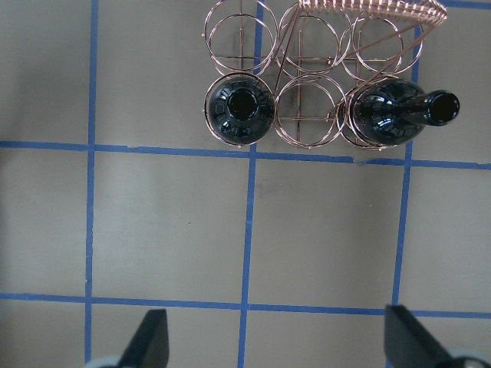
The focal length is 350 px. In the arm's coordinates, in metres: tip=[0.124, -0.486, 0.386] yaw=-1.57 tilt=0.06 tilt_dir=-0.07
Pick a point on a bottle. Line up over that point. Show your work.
Bottle: at (391, 110)
Where the gripper would land: (255, 213)
Gap right in the image ≈ 0.135 m
Gap up in the image ≈ 0.123 m
Image right, in the arm's axes = (cos(yaw), sin(yaw)) = (cos(-1.57), sin(-1.57)) = (0.001, -1.000)
Image up, in the arm's axes = (-sin(yaw), cos(yaw)) = (1.000, 0.001)
Move = gap right * image right + gap up * image up = 0.135 * (0.001, -1.000) + 0.123 * (1.000, 0.001) = (0.123, -0.135) m
Goal = tip + move = (0.124, -0.486) + (0.123, -0.135) = (0.247, -0.621) m
Distance to move = sqrt(0.123^2 + (-0.135)^2) = 0.183 m
Lined up before the move (within 0.02 m)? 0.183 >= 0.02, so no
